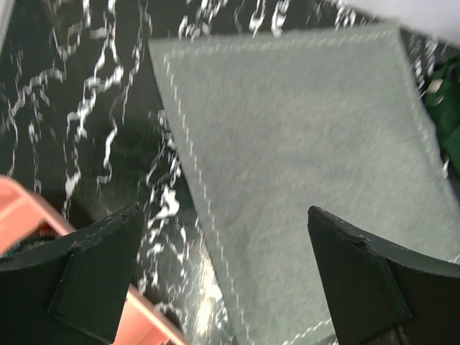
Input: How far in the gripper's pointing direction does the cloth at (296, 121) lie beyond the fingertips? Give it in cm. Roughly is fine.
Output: About 28 centimeters, forward only.
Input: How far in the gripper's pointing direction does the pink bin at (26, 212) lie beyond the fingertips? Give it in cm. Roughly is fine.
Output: About 10 centimeters, forward only.
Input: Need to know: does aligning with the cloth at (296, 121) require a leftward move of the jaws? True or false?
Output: false
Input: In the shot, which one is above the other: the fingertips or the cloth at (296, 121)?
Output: The cloth at (296, 121) appears above the fingertips in the shot.
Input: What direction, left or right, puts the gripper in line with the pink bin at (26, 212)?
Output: I'd say left.
